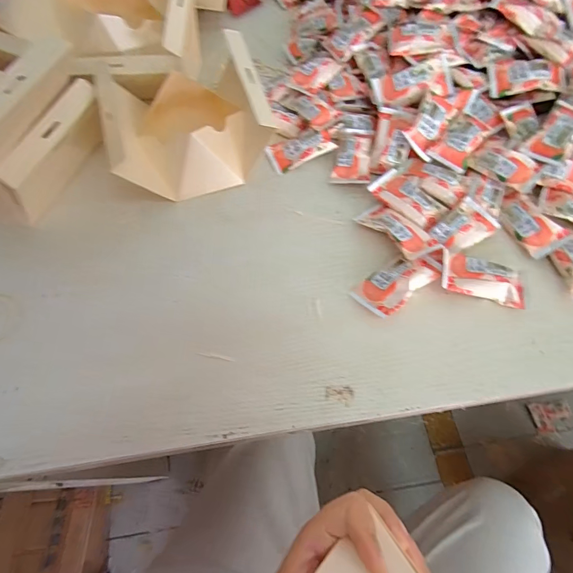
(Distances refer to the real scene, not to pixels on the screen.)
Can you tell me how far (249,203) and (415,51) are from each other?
0.234m

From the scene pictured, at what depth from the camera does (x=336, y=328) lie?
0.310 metres

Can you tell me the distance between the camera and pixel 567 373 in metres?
0.295

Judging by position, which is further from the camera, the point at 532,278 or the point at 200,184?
the point at 200,184

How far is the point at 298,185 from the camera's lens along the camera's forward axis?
1.259ft

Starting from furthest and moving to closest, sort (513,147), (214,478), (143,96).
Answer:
(214,478) → (143,96) → (513,147)

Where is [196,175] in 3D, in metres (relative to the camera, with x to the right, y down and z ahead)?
(-0.088, -0.108, 0.366)

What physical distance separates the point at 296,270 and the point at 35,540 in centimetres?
69.1

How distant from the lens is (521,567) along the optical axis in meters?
0.407

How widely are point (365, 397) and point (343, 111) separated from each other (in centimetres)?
31.1

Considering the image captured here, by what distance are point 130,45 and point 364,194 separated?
296 millimetres

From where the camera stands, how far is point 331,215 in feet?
1.191

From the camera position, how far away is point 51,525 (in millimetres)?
656

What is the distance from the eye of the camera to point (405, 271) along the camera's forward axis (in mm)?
318

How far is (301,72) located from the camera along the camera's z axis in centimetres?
42.3

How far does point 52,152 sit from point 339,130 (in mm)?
281

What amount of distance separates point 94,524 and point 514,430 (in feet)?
3.203

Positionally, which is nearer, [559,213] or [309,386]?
[309,386]

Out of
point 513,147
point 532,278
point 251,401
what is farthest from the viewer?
point 513,147

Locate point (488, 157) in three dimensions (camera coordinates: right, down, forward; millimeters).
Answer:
(195, -124, 361)

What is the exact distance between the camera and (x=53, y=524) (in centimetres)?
63.9

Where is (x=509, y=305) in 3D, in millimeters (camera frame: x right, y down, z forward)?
(185, 16, 311)

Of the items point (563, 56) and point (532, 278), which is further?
point (563, 56)
